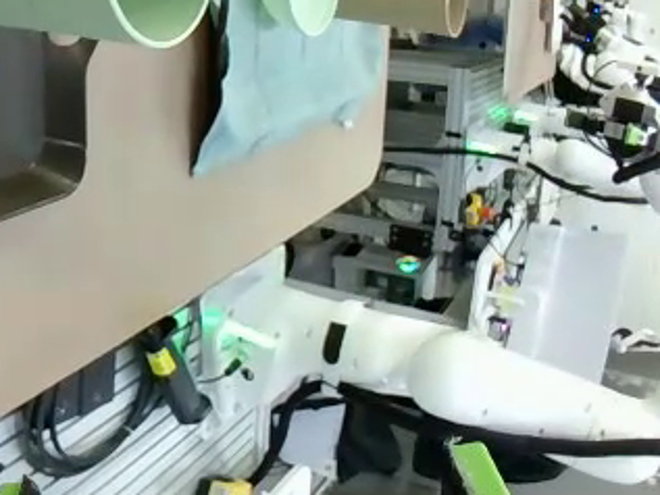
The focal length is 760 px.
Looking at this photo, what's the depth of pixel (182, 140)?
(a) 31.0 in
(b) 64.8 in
(a)
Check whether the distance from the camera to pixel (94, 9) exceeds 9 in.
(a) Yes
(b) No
(a)
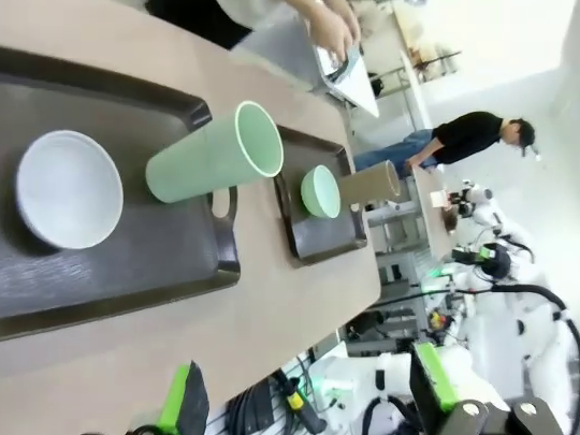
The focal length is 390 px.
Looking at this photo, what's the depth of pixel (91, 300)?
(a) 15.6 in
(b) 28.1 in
(a)
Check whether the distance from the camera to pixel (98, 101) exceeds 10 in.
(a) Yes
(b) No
(a)
